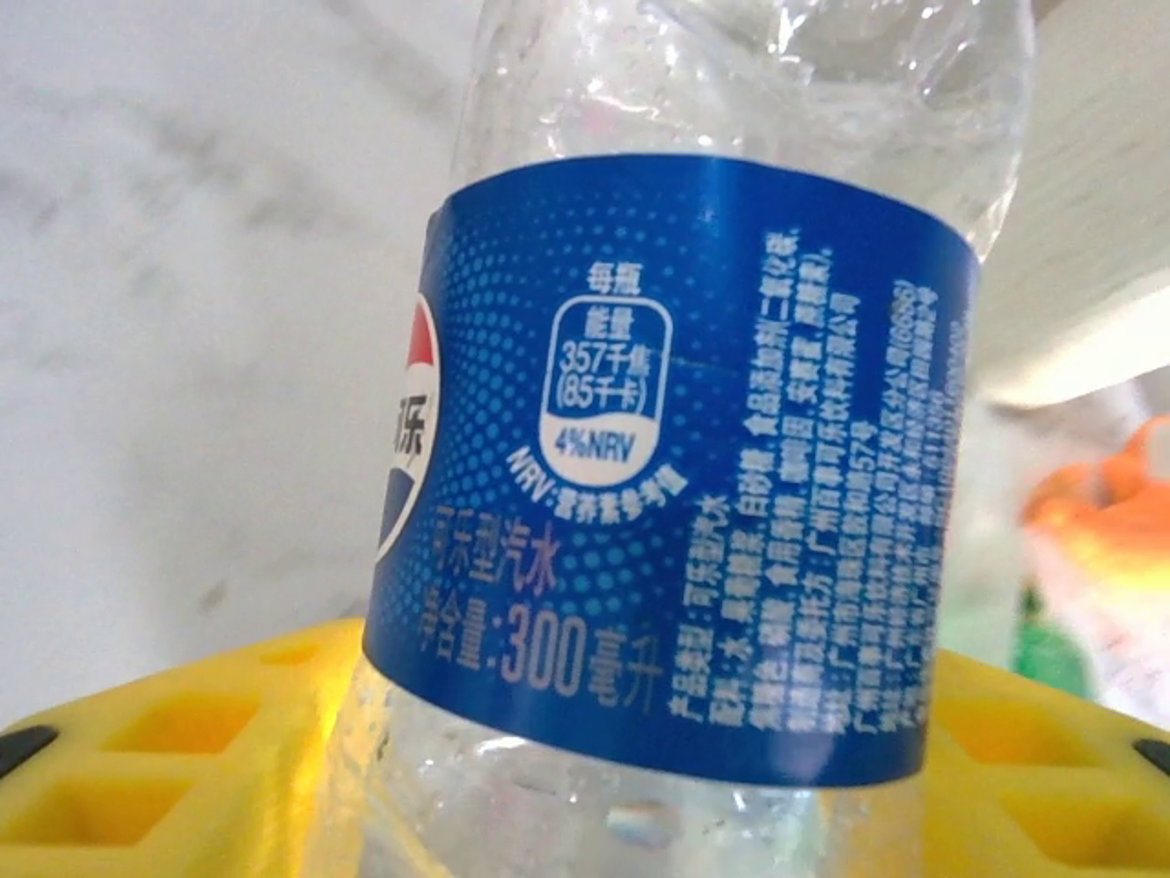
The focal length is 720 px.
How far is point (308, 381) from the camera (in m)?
0.238
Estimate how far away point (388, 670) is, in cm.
6.5
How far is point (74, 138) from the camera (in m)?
0.229
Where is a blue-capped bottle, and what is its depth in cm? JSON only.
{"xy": [655, 599], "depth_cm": 5.3}
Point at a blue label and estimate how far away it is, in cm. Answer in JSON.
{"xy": [668, 494], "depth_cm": 5.4}
